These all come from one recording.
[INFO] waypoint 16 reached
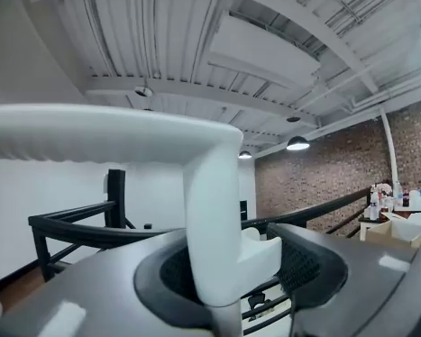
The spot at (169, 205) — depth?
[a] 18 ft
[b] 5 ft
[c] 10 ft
[a]
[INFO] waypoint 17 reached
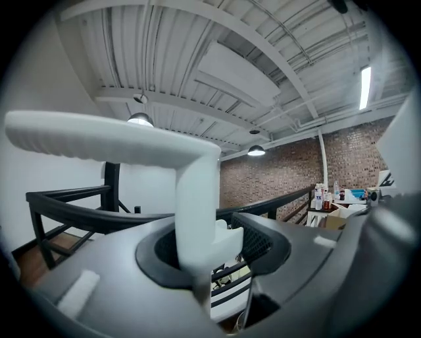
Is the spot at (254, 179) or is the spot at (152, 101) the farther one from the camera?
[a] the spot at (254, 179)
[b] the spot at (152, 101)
[a]
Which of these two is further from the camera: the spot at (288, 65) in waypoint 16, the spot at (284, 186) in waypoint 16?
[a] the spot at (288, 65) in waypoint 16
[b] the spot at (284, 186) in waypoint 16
[b]
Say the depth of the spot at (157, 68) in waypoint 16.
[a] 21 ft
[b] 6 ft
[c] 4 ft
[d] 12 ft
[b]
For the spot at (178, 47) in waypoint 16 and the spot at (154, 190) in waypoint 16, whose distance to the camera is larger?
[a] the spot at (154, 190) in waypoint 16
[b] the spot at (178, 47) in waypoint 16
[a]
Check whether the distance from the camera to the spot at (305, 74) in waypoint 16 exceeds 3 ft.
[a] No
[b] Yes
[b]
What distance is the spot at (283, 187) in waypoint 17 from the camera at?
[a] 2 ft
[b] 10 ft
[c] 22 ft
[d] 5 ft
[b]
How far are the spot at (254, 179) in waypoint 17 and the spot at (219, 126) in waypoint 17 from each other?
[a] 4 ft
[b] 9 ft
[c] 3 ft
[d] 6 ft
[b]
